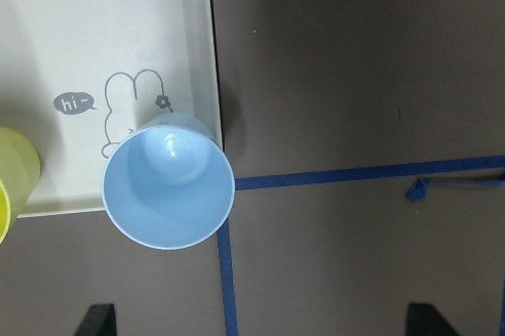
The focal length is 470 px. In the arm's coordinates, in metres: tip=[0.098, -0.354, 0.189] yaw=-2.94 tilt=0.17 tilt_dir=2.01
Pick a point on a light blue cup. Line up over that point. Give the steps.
Light blue cup: at (170, 182)
Where the gripper would land: (234, 150)
Offset right in the image ~ -0.045 m
Offset up in the image ~ -0.017 m
Image right, in the arm's axes = (cos(yaw), sin(yaw)) = (cos(-2.94), sin(-2.94)) = (-0.980, -0.200)
Image up, in the arm's axes = (-sin(yaw), cos(yaw)) = (0.200, -0.980)
Move = offset right * image right + offset up * image up = -0.045 * (-0.980, -0.200) + (-0.017) * (0.200, -0.980) = (0.041, 0.026) m
New position = tip + move = (0.098, -0.354) + (0.041, 0.026) = (0.139, -0.328) m
Distance to move = sqrt(0.041**2 + 0.026**2) = 0.049 m
Lined up before the move (within 0.02 m)? 0.049 >= 0.02, so no
